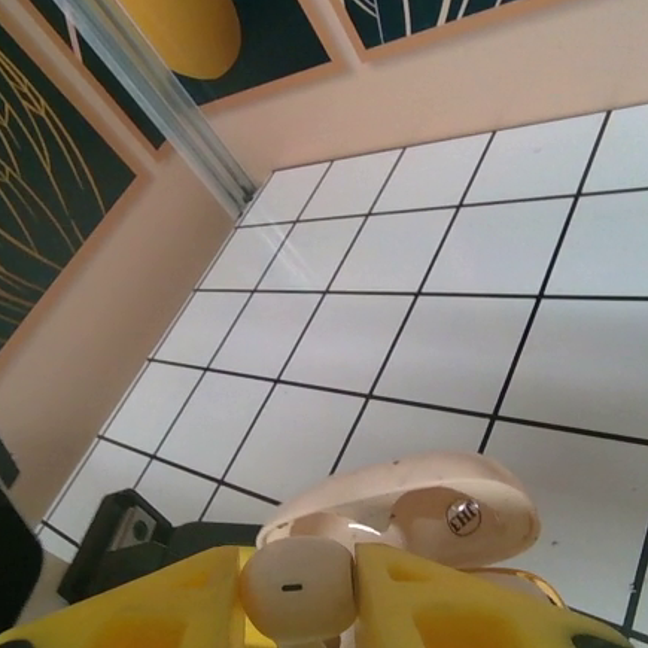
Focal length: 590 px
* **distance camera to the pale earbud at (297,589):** 3.4 in
